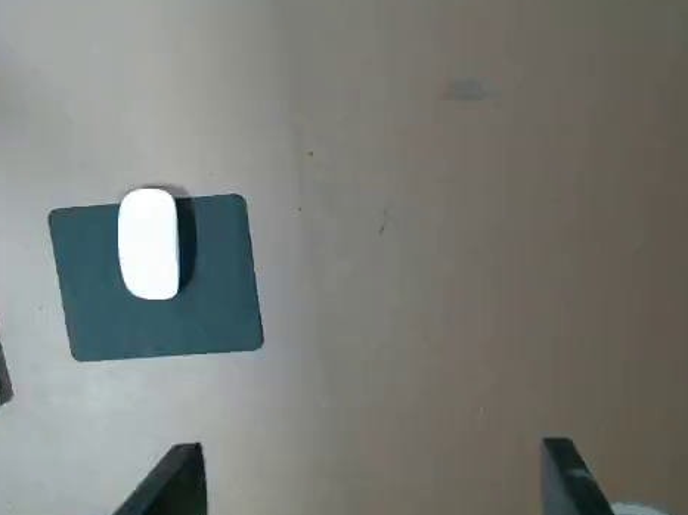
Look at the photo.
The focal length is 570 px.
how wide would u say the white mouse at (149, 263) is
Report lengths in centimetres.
6 centimetres.
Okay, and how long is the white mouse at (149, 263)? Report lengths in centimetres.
11 centimetres.
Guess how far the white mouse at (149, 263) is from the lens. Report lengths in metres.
0.57 metres.
